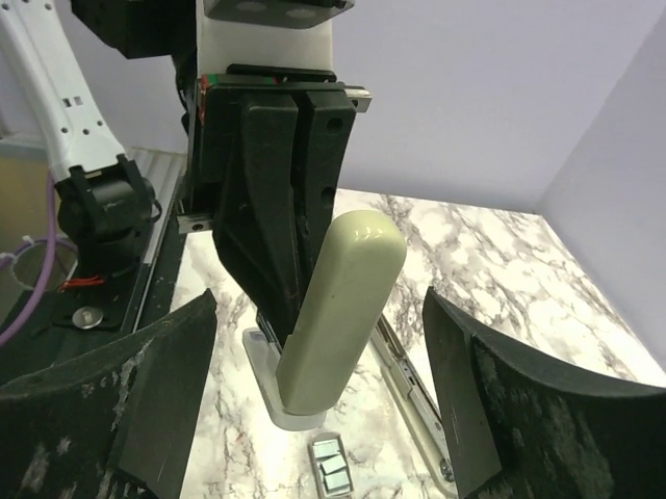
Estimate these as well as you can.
The distance from the camera to the stapler at 338,312 comes out to 0.156 meters.
The actual distance between the staples at 333,463 and the stapler at 338,312 is close to 0.294 meters.
Measured point to point, the point at 349,416 and the point at 476,25 are 0.613 meters apart.
